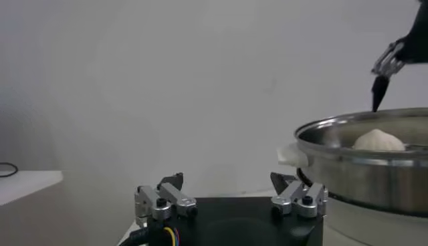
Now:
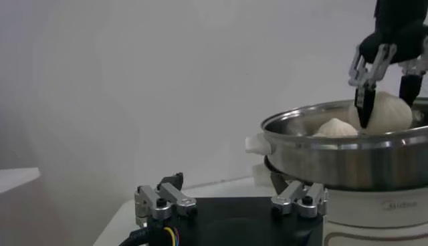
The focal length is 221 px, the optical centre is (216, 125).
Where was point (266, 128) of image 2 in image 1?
[300, 136]
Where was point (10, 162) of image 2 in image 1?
[37, 163]
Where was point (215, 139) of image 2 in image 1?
[238, 147]
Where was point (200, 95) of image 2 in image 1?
[224, 102]
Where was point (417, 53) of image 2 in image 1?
out of view
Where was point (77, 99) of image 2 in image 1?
[102, 103]
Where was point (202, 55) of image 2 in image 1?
[228, 61]
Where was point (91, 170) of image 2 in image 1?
[112, 174]
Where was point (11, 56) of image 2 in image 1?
[44, 61]
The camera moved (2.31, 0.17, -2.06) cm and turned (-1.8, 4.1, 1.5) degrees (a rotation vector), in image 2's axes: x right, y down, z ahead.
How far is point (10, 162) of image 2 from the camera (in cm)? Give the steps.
Same point in image 1: (37, 163)
Lens distortion: small
With the camera's turn undone = (37, 163) rotated by (1.8, -4.1, -1.5) degrees = (11, 163)
Parallax in x = 11 - 10 = 1 px, too small to triangulate
Depth by eye ~ 69.6 cm
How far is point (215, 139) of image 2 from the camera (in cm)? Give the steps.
Same point in image 1: (238, 147)
Lens distortion: small
With the camera's turn undone = (238, 147) rotated by (1.8, -4.1, -1.5) degrees = (223, 140)
Parallax in x = 223 - 215 = 8 px, too small to triangulate
Depth by eye ~ 69.6 cm
